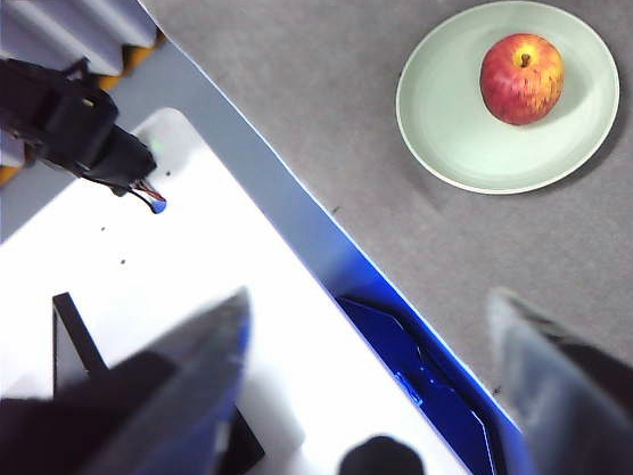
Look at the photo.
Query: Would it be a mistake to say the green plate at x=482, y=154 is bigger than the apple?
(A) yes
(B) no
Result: (B)
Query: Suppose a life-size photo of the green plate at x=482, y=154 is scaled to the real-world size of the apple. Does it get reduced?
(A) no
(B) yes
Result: (B)
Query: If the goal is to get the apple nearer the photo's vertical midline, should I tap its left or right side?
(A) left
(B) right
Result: (B)
